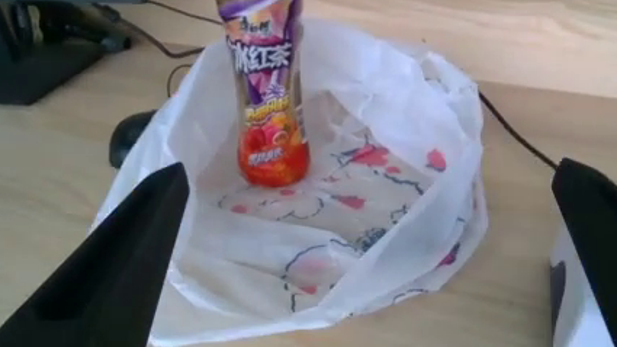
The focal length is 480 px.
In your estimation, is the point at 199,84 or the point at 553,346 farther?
the point at 199,84

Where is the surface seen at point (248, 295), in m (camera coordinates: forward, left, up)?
(0.308, 0.038, -0.080)

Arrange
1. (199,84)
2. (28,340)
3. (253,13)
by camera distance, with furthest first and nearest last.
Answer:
(199,84), (253,13), (28,340)

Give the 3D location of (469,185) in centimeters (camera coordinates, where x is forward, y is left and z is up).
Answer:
(36.0, -12.3, -1.0)

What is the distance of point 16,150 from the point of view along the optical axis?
0.504 meters

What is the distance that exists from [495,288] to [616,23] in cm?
39.3

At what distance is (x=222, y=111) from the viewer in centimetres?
45.5

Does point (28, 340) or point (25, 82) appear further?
point (25, 82)

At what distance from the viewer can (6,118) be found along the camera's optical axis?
1.859ft

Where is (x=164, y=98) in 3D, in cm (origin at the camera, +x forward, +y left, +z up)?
(60.0, 17.5, 9.0)

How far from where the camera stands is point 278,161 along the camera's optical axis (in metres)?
0.412

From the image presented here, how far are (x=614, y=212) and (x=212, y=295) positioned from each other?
251 mm

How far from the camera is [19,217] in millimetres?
408

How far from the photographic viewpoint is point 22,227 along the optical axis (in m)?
0.396

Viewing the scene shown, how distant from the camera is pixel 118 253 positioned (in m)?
0.089

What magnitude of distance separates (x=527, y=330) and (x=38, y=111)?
563mm

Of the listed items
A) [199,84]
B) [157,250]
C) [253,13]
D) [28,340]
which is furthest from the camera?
[199,84]

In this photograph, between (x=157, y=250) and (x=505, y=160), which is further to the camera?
(x=505, y=160)

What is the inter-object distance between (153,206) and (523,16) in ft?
1.887

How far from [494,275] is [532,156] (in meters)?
0.176

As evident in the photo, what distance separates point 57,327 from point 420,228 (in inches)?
10.94

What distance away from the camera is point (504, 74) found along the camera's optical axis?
600 millimetres

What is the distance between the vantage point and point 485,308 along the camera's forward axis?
0.303m
